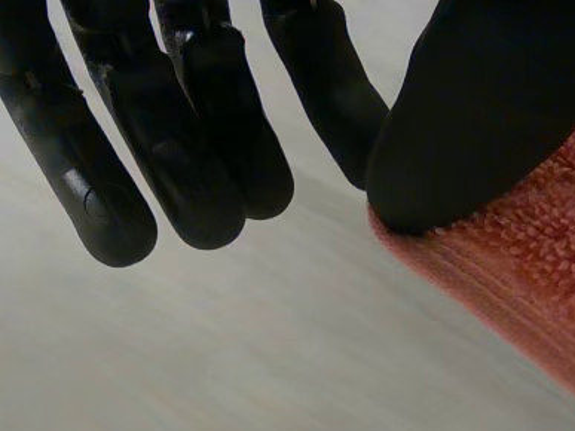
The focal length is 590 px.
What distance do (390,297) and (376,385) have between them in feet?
0.269

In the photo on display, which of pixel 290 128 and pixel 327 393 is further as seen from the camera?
pixel 290 128

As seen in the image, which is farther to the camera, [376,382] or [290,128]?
[290,128]

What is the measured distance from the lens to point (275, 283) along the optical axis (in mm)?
553

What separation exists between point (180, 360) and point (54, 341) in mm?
123

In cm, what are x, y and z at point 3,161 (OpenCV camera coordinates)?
(-29.9, -5.7, 61.0)

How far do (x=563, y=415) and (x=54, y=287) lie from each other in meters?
0.482

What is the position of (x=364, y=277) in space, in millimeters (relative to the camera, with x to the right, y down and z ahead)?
(73, 59, 552)

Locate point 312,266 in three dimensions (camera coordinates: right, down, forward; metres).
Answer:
(0.024, 0.049, 0.557)

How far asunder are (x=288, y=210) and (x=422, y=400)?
8.57 inches

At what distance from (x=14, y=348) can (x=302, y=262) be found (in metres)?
0.285

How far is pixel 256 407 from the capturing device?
1.676 feet

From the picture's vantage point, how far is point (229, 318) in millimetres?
541

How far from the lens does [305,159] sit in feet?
1.965

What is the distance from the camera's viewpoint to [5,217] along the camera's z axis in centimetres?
58.6

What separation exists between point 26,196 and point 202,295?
0.215 metres

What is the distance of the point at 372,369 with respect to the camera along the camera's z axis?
0.520m

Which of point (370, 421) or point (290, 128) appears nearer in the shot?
point (370, 421)

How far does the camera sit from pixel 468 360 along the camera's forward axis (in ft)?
1.707

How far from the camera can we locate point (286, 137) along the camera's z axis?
0.609 meters

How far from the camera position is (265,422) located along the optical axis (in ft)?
1.659
